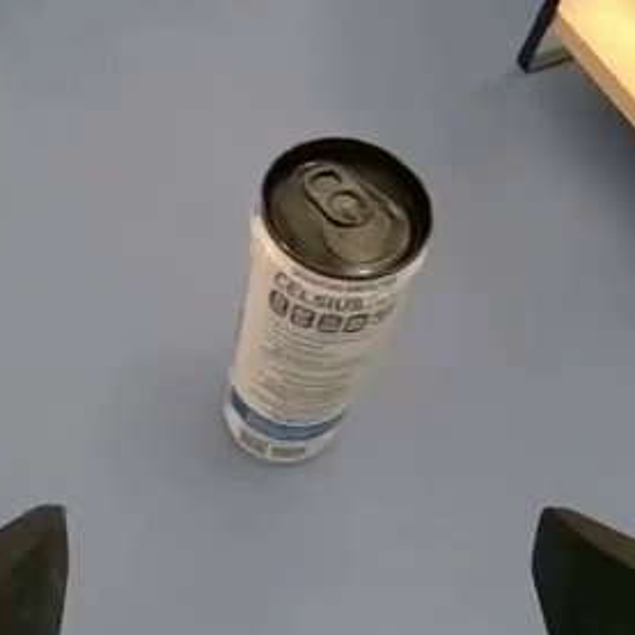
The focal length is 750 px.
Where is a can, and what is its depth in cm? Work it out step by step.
Location: (340, 216)
Edges: (250, 281), (392, 325)
Span in the image = √((392 − 250)² + (325 − 281)²) = 149 px
Real span ≈ 4.9 cm
Depth = focal length × real span ÷ span in the image = 750 × 4.9 ÷ 149 = 24.7 cm
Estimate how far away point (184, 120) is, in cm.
43.4
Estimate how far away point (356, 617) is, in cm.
32.8
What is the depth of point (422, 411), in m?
0.372
